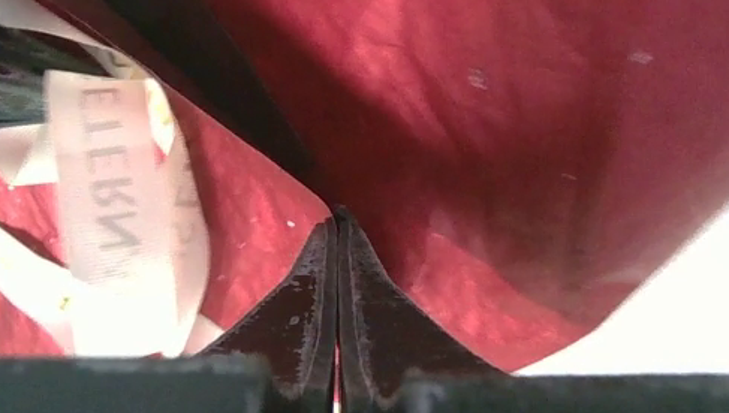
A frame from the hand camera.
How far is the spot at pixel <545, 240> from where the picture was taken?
16.6 centimetres
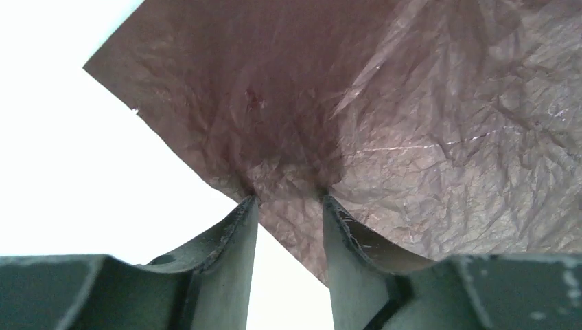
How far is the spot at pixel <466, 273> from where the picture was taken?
3.3 centimetres
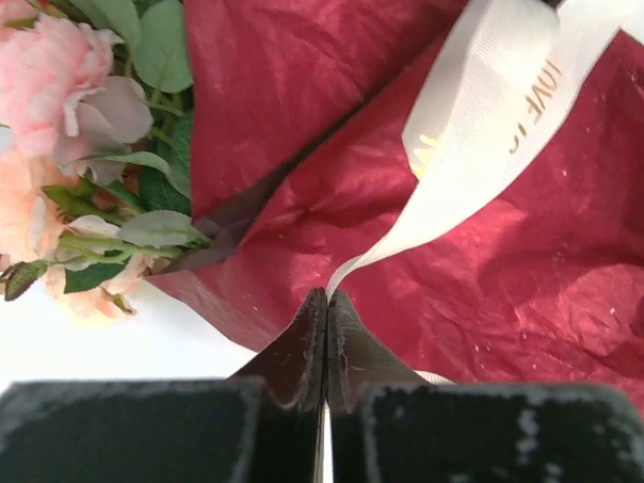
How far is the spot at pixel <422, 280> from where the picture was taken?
22.9 centimetres
